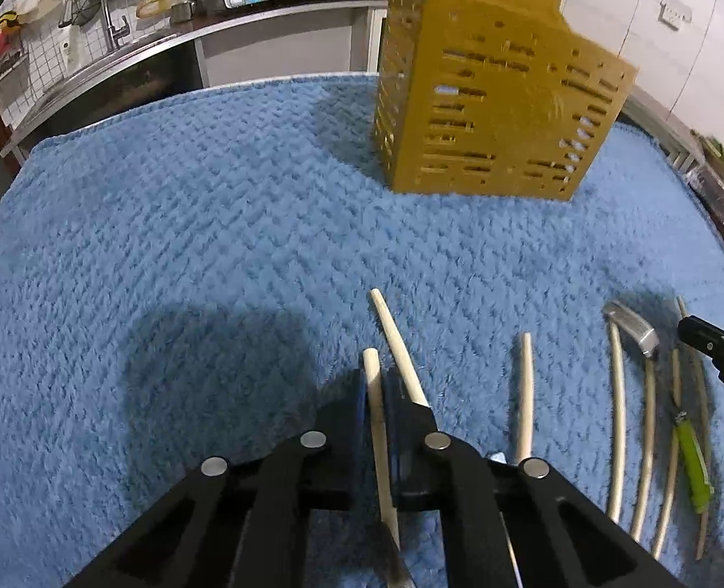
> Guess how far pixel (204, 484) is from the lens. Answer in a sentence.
Along the camera's viewing axis, pixel (204, 484) is 0.059 metres out.
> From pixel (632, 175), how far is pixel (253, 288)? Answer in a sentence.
The real-world distance between pixel (632, 175) and pixel (253, 288) is approximately 0.426 metres.
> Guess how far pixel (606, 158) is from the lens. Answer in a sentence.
The estimated depth of pixel (606, 158) from the camera is 0.271 metres.
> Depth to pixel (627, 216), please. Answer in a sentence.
From the viewpoint of this photo, pixel (627, 216) is 0.216 metres away.
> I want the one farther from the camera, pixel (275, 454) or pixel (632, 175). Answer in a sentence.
Of pixel (275, 454) and pixel (632, 175), the more distant from the viewpoint is pixel (632, 175).
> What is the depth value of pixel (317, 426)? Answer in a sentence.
Seen from the camera, pixel (317, 426) lies at a depth of 0.087 metres.
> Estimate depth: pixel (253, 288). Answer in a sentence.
Pixel (253, 288) sits 0.153 metres from the camera.
